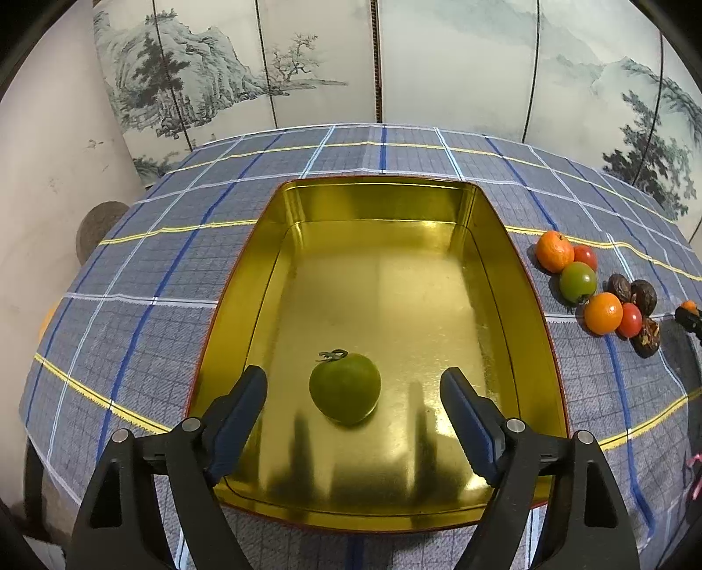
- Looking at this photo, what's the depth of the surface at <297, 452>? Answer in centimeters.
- 13.0cm
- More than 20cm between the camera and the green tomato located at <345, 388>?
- no
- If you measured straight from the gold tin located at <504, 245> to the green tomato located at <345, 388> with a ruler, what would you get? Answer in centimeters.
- 13.8cm
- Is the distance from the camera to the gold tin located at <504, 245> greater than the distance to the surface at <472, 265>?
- no
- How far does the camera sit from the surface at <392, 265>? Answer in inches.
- 8.3in
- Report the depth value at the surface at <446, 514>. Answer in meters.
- 0.102m
